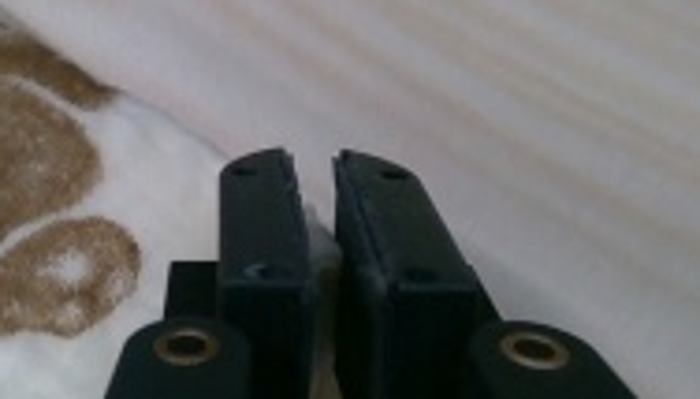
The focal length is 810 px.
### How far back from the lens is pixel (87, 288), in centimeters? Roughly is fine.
10 cm

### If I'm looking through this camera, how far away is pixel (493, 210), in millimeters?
138 mm

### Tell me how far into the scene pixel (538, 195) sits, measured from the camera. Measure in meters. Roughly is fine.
0.14 m

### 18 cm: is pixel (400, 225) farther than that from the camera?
no

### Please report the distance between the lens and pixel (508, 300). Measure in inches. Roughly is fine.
5 in

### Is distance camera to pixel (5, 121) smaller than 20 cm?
yes

